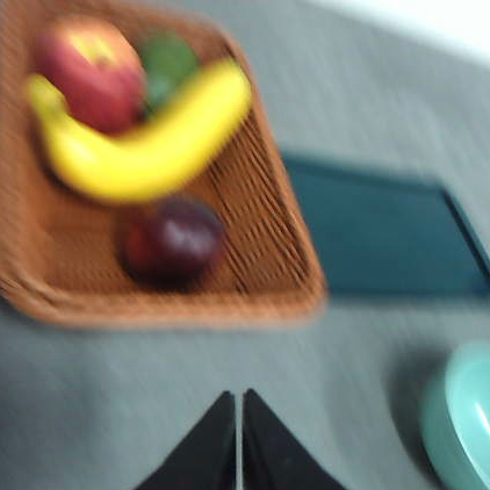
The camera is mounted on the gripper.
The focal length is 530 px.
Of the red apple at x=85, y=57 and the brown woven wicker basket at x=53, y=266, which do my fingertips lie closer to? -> the brown woven wicker basket
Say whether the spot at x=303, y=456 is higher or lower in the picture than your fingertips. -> lower
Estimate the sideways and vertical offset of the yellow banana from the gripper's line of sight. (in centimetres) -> 6.6 centimetres to the left, 2.1 centimetres up
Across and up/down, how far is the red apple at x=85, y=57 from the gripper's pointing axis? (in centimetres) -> 9.9 centimetres to the left, 8.5 centimetres up
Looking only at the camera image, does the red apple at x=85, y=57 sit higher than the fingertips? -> yes
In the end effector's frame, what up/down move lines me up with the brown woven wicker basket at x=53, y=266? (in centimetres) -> 3.4 centimetres down
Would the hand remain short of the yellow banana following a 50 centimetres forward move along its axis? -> no
